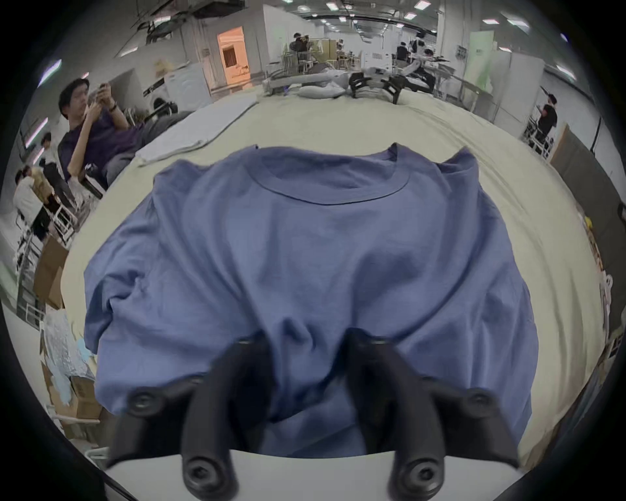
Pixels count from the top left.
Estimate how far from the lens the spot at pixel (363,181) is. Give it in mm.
211 millimetres.

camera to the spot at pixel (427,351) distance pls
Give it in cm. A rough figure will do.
11 centimetres.

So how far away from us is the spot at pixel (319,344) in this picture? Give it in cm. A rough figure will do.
12 centimetres.

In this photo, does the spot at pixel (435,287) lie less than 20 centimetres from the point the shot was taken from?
Yes.

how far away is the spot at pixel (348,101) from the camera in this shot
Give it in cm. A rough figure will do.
44 centimetres.

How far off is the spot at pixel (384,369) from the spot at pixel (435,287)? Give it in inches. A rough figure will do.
4 inches.

